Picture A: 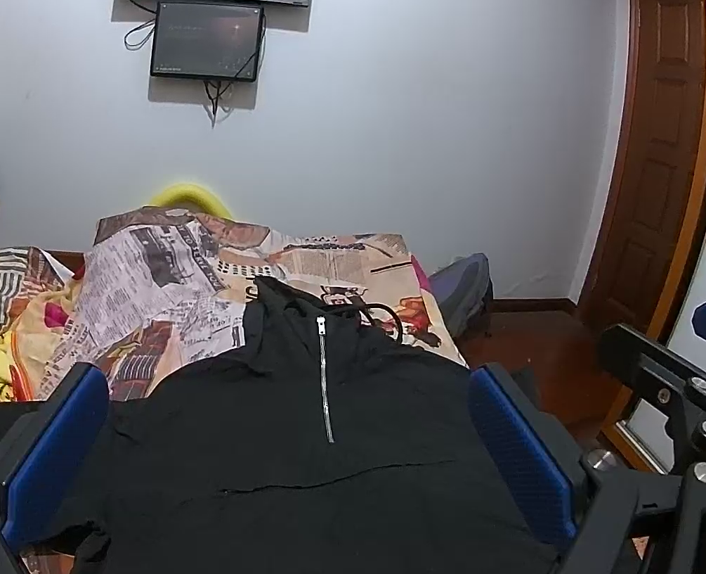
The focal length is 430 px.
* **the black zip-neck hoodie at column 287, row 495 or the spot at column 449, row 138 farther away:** The spot at column 449, row 138.
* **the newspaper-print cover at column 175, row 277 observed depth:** 0.79 meters.
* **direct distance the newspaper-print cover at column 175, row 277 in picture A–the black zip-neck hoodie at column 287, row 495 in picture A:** 0.56 meters.
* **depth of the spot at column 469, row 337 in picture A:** 1.90 meters.
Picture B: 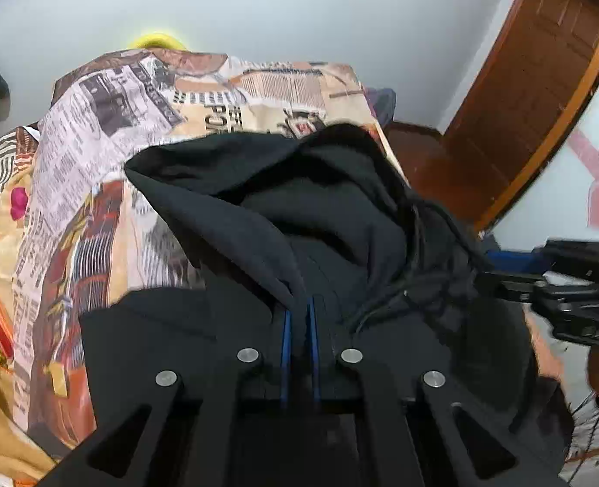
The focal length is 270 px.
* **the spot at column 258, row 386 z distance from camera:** 0.07 meters.
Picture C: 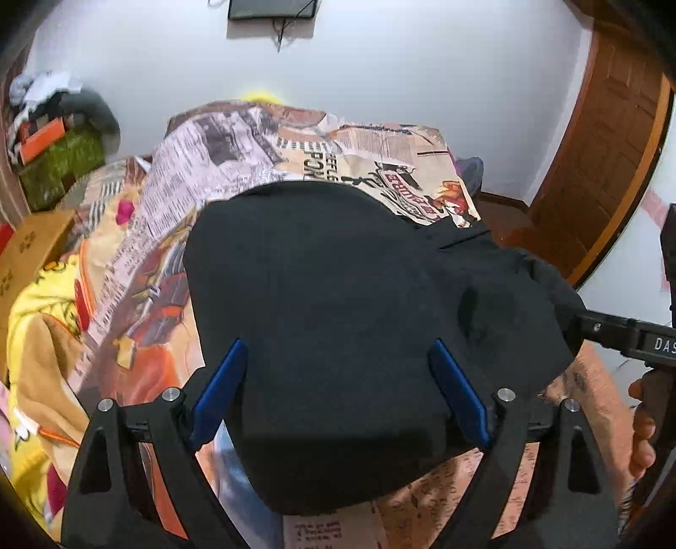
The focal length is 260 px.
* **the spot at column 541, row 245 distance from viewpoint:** 1.49 meters.
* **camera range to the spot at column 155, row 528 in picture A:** 0.30 meters.
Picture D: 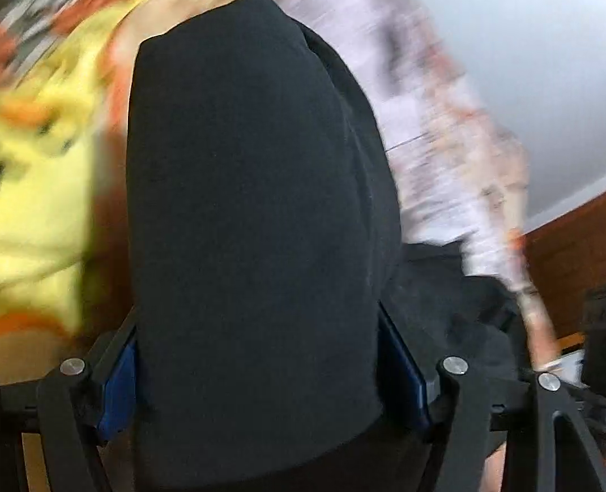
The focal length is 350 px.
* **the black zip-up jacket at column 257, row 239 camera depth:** 0.09 meters.
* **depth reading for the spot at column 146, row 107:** 0.10 meters.
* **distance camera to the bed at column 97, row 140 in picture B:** 0.30 meters.
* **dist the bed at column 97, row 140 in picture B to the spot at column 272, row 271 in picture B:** 0.38 meters.
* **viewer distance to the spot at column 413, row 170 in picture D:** 0.36 meters.
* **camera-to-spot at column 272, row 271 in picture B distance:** 0.13 meters.
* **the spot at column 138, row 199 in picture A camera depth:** 1.51 meters.
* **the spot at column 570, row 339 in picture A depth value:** 2.06 meters.
